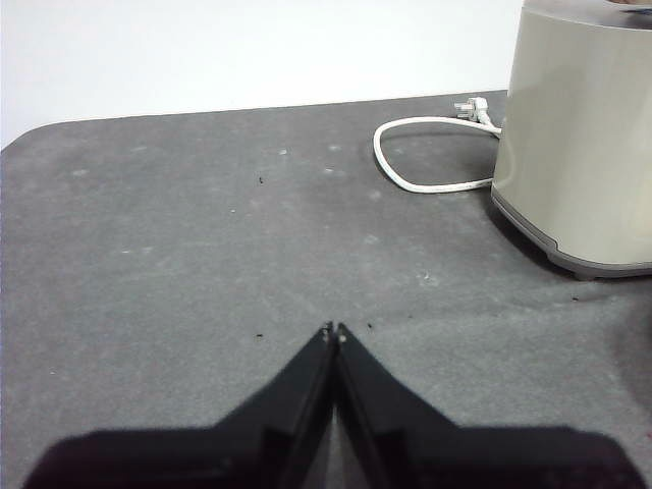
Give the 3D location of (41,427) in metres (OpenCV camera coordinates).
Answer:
(-0.158, 0.099, 0.251)

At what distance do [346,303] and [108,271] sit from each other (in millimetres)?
194

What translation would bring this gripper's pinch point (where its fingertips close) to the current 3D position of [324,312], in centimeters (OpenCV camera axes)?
(-0.6, 2.0, 19.0)

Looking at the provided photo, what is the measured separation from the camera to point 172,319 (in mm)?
321

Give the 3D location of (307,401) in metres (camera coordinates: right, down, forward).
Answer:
(-0.005, 0.030, 0.087)

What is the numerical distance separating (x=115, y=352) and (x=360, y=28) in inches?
23.53

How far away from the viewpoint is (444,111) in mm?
697

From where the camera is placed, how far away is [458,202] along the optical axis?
0.45 meters

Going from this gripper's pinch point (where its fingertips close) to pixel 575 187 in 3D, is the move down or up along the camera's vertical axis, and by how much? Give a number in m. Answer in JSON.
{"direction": "up", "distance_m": 0.065}

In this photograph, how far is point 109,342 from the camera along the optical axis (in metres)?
0.30

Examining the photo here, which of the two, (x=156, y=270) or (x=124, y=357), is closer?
(x=124, y=357)

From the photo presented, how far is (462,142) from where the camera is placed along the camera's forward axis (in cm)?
58.9

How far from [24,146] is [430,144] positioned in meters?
0.54

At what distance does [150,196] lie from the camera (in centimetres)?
48.4

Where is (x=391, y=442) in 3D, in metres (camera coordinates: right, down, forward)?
(0.008, 0.027, 0.063)

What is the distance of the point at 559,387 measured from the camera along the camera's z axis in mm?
262

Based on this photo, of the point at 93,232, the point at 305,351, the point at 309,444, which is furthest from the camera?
the point at 93,232

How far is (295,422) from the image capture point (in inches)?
3.16

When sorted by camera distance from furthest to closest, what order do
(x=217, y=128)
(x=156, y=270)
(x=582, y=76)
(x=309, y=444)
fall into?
(x=217, y=128), (x=156, y=270), (x=582, y=76), (x=309, y=444)

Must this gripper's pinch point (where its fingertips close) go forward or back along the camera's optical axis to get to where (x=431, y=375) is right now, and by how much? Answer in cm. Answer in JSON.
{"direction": "forward", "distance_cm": 14.0}

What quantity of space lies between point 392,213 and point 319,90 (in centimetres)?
38.4

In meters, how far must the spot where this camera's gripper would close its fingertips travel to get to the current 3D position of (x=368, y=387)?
0.04

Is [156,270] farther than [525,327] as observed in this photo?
Yes

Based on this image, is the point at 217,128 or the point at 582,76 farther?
the point at 217,128

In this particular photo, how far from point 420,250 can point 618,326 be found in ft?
0.49

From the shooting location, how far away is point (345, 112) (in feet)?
2.32

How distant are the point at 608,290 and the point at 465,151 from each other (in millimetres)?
280
